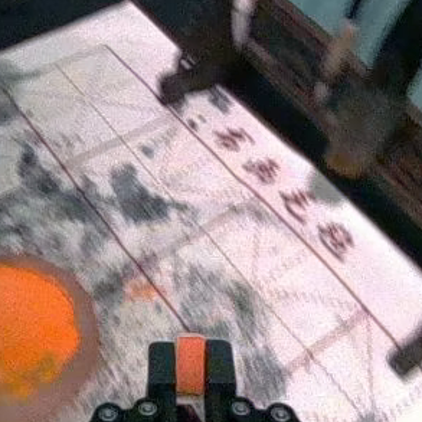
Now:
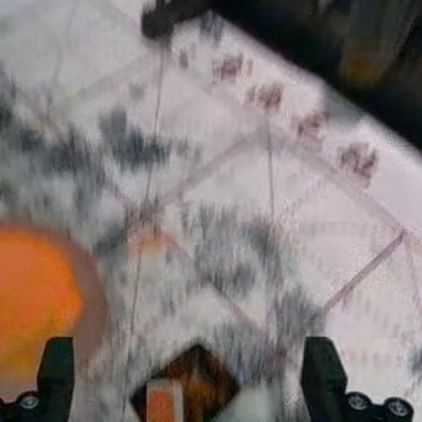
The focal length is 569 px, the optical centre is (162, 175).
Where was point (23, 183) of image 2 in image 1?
[38, 223]
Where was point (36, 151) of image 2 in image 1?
[52, 196]
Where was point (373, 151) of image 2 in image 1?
[347, 234]
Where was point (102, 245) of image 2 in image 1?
[102, 289]
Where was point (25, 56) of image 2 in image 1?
[51, 107]
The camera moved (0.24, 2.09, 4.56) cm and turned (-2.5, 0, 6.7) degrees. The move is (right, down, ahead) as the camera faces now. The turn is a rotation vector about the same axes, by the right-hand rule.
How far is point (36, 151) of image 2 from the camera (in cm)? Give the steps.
Same point in image 1: (52, 196)
Lens distortion: small
With the camera's turn undone = (52, 196) rotated by (2.5, 0, -6.7) degrees = (54, 184)
Parallax in y = 184 - 151 = 33 px
Pixels from centre = 184 - 175 = 9 px
Depth = (focal length * move down - pixels from centre * move ahead) / parallax = (569 * 2.09 - 9 * 4.56) / 33 = (1189.21 - 41.04) / 33 = 1148.17 / 33 = 34.8 cm
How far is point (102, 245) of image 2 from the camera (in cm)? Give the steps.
Same point in image 1: (102, 289)
Lens distortion: small
With the camera's turn undone = (102, 289) rotated by (2.5, 0, -6.7) degrees = (115, 270)
Parallax in y = 270 - 245 = 25 px
Pixels from centre = 270 - 175 = 95 px
Depth = (focal length * move down - pixels from centre * move ahead) / parallax = (569 * 2.09 - 95 * 4.56) / 25 = (1189.21 - 433.2) / 25 = 756.01 / 25 = 30.2 cm
